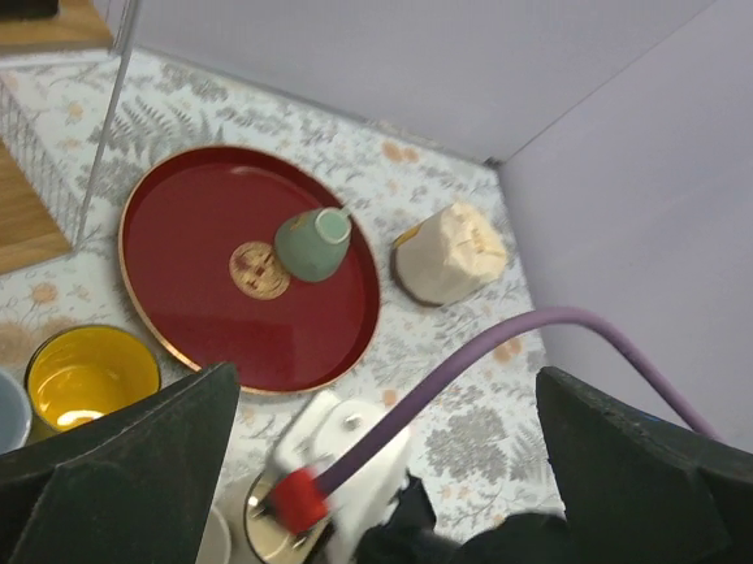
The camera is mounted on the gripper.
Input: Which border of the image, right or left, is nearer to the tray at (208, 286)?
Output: left
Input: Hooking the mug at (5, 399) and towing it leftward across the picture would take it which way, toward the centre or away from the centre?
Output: away from the centre
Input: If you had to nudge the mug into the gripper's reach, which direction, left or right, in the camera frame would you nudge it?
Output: right
